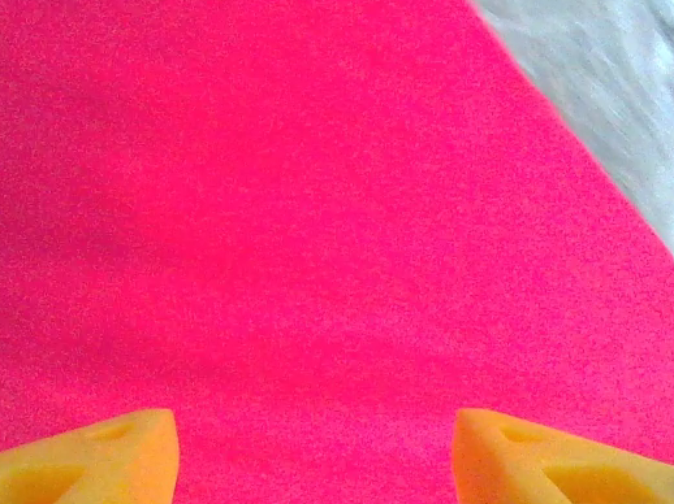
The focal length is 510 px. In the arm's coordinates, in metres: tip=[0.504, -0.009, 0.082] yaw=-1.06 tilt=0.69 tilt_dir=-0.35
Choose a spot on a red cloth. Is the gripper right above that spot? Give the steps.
Red cloth: pixel (238, 181)
Where the gripper would land: (198, 365)
Gap right in the image: about 0.011 m
Gap up in the image: about 0.053 m
Image right, in the arm's axes = (cos(yaw), sin(yaw)) = (cos(-1.06), sin(-1.06)) = (0.489, -0.872)
Image up, in the arm's axes = (-sin(yaw), cos(yaw)) = (0.872, 0.489)
Move = gap right * image right + gap up * image up = 0.011 * (0.489, -0.872) + 0.053 * (0.872, 0.489) = (0.052, 0.016) m
Target = tip + move = (0.504, -0.009) + (0.052, 0.016) = (0.556, 0.007) m
Length of the move = sqrt(0.052^2 + 0.016^2) = 0.054 m
Lined up (within 0.02 m)? 0.054 >= 0.02, so no
